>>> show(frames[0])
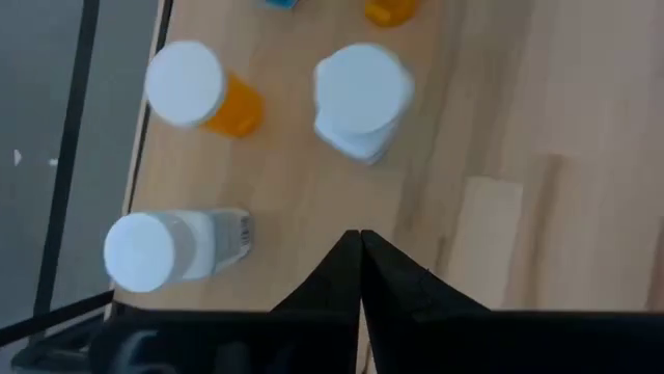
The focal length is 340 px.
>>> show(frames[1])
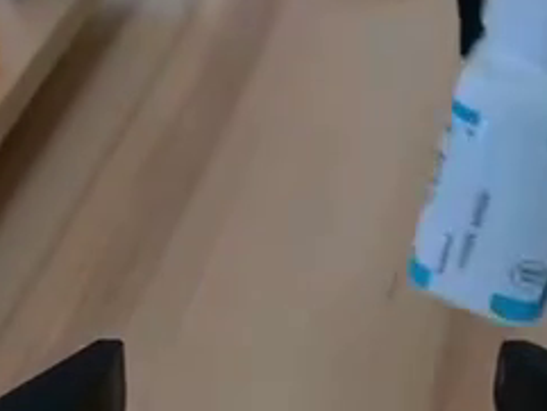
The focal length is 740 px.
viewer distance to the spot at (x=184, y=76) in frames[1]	36.6 cm
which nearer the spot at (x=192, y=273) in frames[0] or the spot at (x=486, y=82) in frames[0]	the spot at (x=192, y=273) in frames[0]
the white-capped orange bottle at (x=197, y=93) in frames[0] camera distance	17.7 cm
